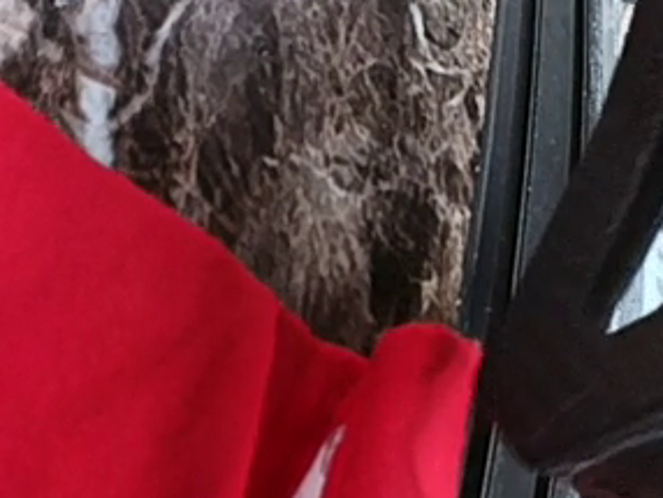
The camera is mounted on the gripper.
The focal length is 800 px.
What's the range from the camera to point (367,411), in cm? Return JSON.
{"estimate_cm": 9.8}
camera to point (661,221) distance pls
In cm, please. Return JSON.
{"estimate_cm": 8.5}
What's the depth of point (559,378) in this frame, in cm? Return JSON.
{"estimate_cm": 8.0}
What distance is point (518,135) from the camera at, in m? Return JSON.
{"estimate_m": 0.182}
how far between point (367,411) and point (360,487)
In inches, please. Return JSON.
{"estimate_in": 0.4}
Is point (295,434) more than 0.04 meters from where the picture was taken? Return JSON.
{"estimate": true}
